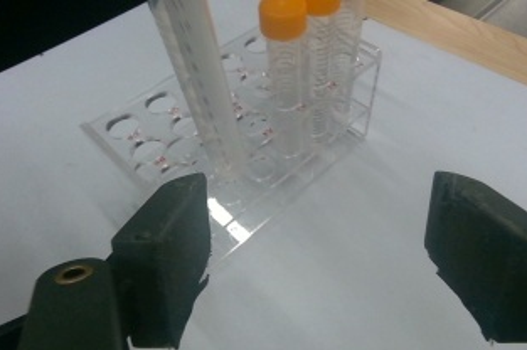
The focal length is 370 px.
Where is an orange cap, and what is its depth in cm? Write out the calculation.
Position in the image: (283, 27)
Endpoints: (260, 20), (305, 20)
Span in pixels = 305 − 260 = 45 px
True span ≈ 1.9 cm
Distance = focal length × true span ÷ span in pixels = 370 × 1.9 ÷ 45 = 15.6 cm
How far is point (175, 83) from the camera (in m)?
0.21
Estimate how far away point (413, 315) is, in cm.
19.8
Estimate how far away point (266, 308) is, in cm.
20.4
